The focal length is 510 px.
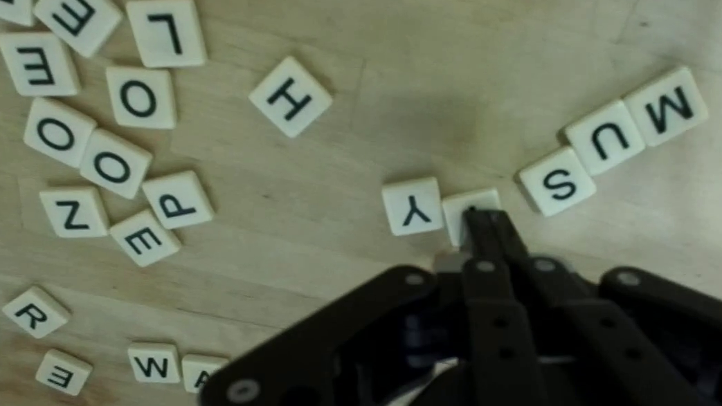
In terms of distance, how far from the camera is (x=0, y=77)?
6.47 inches

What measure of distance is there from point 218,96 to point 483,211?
0.300 ft

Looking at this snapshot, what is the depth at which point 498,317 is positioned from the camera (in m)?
0.10

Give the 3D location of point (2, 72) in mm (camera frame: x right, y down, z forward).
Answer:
(-111, -40, 163)

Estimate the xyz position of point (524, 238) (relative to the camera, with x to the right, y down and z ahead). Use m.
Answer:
(0.057, 0.013, 0.174)

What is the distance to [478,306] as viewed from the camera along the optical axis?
10.1 centimetres

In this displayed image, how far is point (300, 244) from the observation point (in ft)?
0.60

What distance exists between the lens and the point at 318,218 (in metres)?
0.18

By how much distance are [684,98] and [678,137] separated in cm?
1.4

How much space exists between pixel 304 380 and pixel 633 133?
12.1 cm

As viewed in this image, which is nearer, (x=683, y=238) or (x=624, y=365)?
(x=624, y=365)

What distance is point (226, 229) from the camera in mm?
184

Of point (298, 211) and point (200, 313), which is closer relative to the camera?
point (298, 211)

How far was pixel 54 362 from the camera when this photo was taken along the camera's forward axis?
0.722ft

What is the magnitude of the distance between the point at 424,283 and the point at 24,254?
6.37 inches

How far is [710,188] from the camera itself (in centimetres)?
15.8

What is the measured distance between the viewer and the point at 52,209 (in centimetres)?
18.1

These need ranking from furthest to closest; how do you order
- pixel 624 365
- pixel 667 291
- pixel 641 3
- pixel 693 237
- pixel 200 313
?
pixel 200 313 > pixel 693 237 > pixel 641 3 > pixel 667 291 > pixel 624 365

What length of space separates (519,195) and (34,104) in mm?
156

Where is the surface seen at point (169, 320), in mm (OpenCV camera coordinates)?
(-76, 47, 208)

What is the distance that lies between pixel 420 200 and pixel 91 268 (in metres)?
0.13

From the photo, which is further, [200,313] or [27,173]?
[200,313]

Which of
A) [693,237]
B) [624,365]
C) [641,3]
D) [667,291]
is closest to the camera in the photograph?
[624,365]
